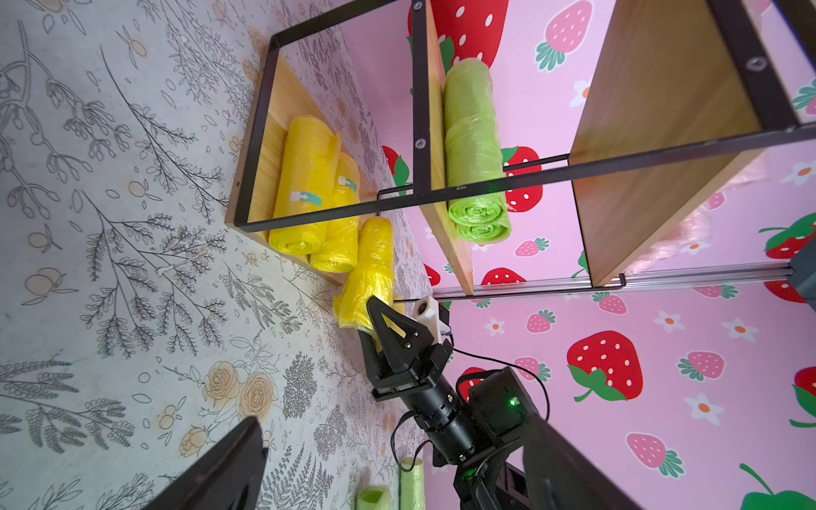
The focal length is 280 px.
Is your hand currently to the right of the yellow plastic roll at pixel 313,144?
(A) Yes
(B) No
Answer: (A) Yes
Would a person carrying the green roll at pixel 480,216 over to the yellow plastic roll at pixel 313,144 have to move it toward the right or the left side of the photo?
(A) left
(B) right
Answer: (A) left
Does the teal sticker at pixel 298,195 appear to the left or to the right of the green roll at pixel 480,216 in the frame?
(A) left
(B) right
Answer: (A) left
